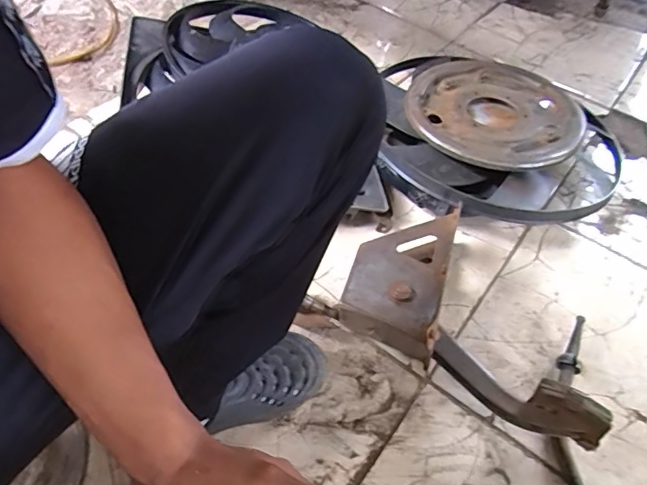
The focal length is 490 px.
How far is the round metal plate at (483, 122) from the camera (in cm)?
85.1
